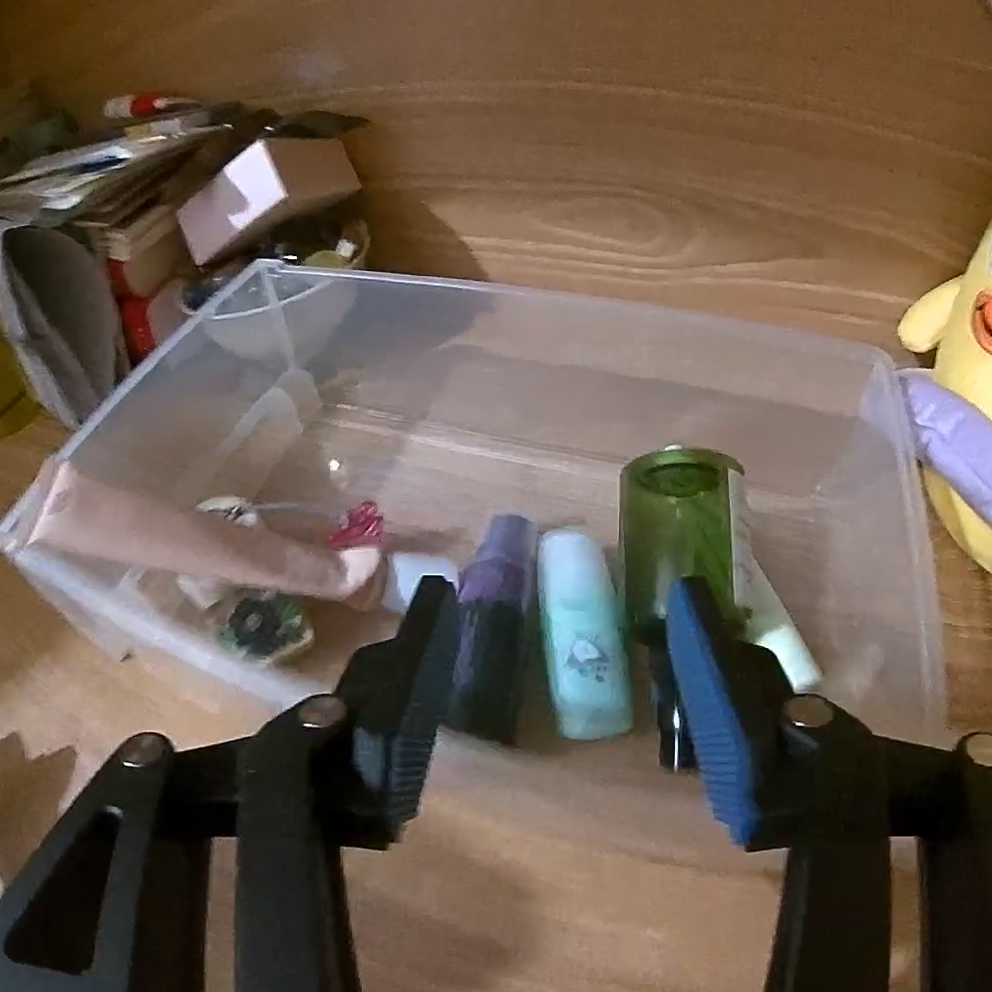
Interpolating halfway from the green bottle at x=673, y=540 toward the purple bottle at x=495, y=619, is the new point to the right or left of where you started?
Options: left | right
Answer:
left
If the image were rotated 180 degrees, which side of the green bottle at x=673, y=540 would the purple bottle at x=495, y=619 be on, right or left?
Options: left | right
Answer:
right
